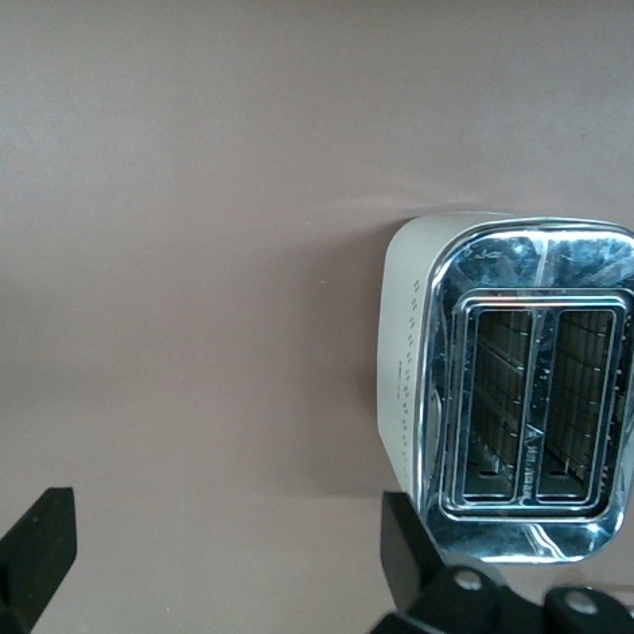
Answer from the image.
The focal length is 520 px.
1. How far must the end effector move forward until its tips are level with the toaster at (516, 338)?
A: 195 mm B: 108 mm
A
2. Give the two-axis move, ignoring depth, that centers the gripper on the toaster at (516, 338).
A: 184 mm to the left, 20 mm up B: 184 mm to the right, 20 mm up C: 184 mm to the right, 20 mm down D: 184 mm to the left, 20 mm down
B
